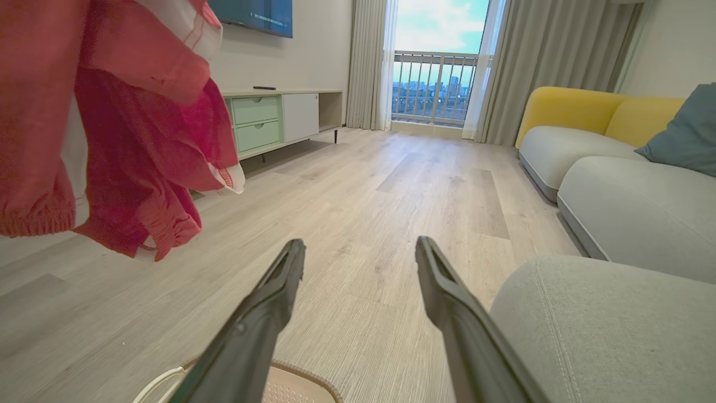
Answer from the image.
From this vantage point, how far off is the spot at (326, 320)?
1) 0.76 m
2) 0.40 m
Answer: 1
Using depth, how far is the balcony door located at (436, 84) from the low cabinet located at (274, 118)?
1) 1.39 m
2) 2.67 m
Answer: 2
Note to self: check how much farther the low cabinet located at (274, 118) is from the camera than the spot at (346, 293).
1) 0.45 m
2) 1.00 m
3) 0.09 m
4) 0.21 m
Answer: 2
